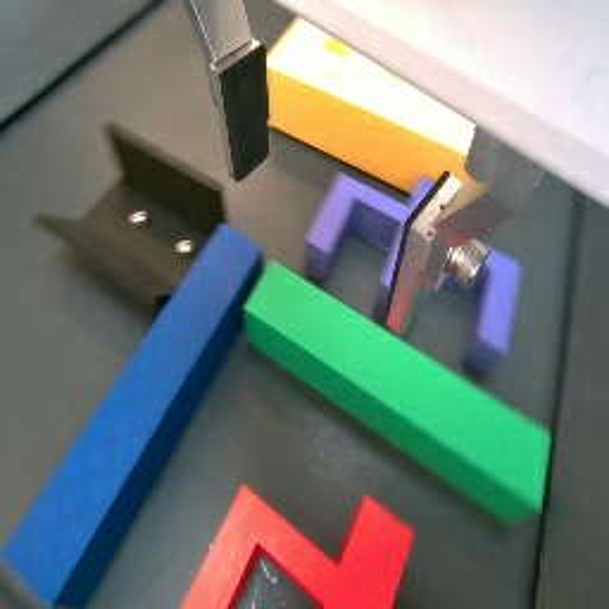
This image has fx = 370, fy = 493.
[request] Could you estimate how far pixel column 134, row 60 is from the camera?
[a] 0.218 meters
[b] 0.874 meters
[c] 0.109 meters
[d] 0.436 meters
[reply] d
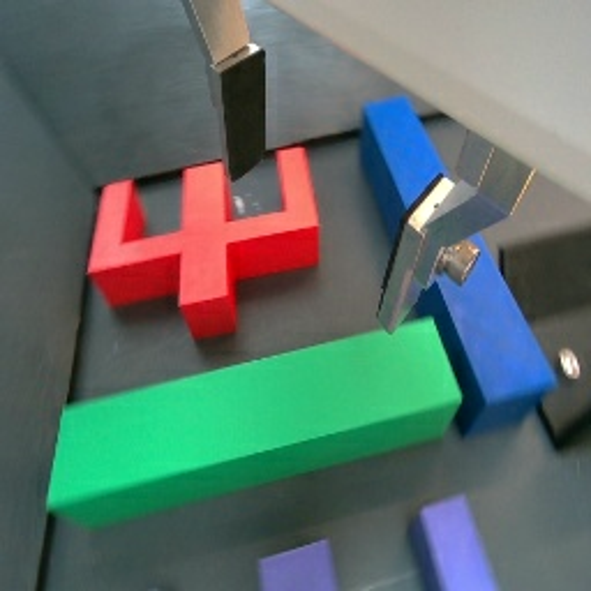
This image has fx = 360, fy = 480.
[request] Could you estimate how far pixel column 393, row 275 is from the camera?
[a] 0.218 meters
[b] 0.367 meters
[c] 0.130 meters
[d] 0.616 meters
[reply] c
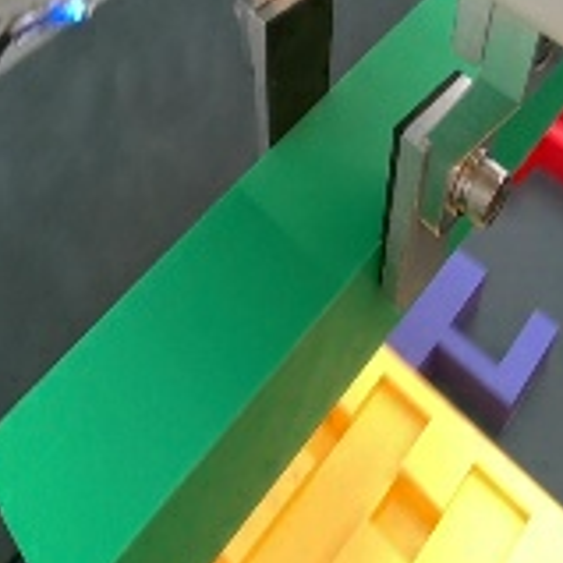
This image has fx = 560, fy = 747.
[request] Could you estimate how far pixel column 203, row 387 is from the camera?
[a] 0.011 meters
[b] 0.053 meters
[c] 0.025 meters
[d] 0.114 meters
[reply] d
